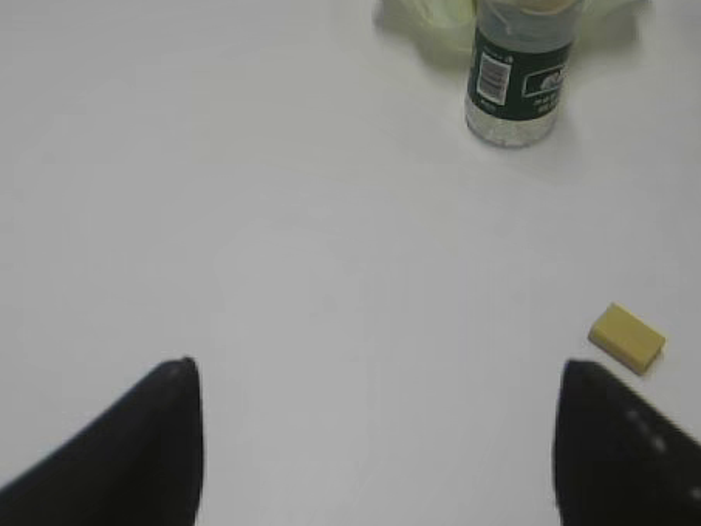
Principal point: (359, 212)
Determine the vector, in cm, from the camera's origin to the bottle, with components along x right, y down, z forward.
(9.3, -11.1, 41.5)
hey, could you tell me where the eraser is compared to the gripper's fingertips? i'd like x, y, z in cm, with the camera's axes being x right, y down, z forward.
(13.2, 2.9, 25.9)
